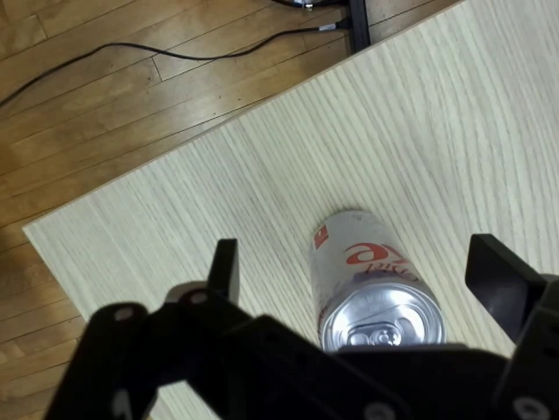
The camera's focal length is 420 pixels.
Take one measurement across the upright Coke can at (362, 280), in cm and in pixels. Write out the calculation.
Actual size ≈ 5.4 cm
Endpoints: (311, 288), (419, 272)
Size in the image = √((419 − 311)² + (288 − 272)²) = 109 px
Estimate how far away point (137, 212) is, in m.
0.28
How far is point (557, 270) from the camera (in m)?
0.28
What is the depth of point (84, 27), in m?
0.94
